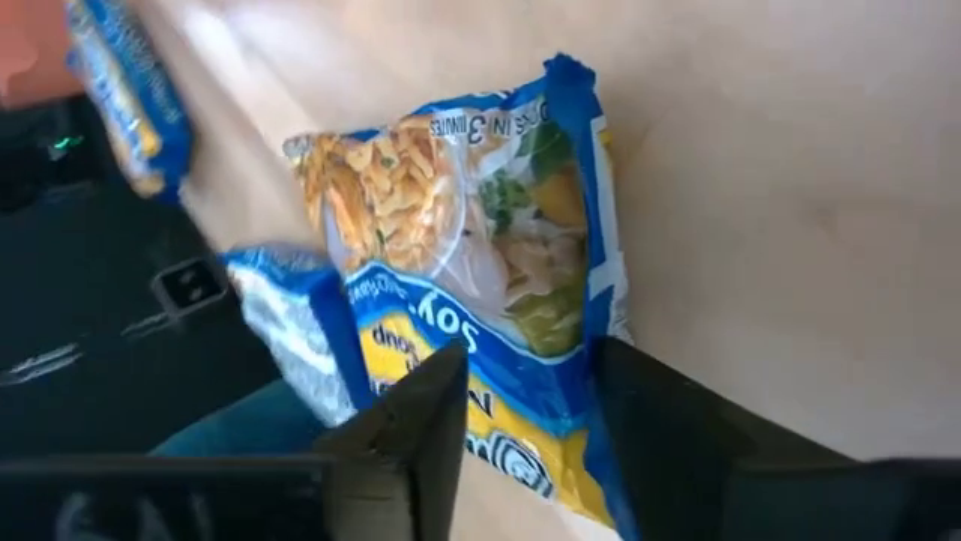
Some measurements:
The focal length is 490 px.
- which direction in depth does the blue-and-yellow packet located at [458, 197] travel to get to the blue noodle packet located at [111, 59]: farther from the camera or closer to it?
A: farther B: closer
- A
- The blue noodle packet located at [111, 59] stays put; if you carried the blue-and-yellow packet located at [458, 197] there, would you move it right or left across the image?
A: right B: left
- B
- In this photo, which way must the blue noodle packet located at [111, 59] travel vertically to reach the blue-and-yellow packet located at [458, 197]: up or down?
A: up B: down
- B
